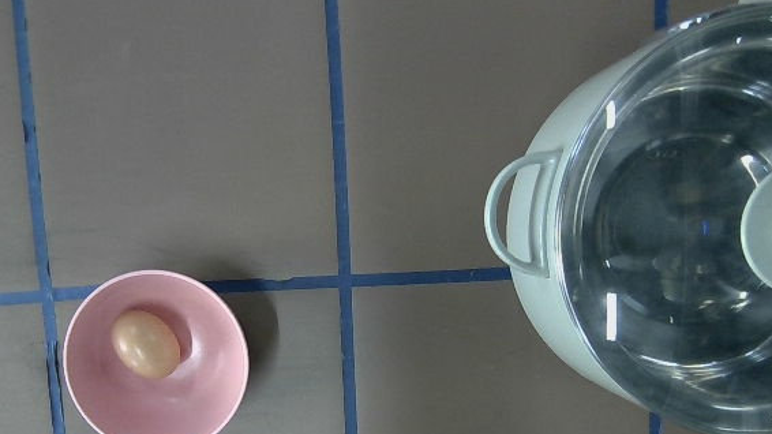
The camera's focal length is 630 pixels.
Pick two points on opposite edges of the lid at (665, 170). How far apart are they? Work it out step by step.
True span ≈ 21.5 cm
Endpoints: (665, 37), (665, 415)
Span in pixels = 415 - 37 = 378 px
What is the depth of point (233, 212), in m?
0.49
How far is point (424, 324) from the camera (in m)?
0.49
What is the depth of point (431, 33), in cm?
47.2
